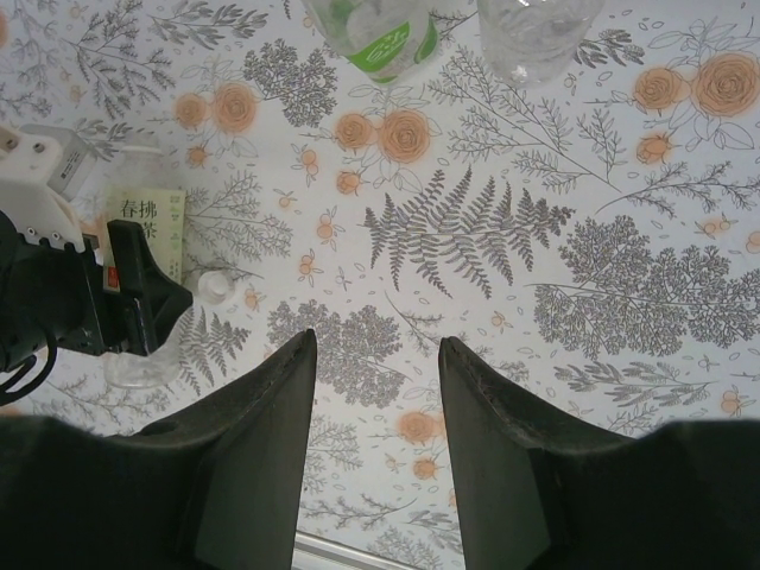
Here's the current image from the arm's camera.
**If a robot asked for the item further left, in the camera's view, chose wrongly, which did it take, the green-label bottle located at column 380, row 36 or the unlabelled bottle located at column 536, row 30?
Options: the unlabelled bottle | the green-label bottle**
the unlabelled bottle

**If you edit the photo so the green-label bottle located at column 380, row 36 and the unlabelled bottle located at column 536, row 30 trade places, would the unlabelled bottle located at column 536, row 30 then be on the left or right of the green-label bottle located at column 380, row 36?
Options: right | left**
left

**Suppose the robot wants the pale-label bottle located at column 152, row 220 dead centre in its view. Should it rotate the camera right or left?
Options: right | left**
left

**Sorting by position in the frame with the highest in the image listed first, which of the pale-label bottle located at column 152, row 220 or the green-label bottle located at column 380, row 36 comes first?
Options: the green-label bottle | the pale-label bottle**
the green-label bottle

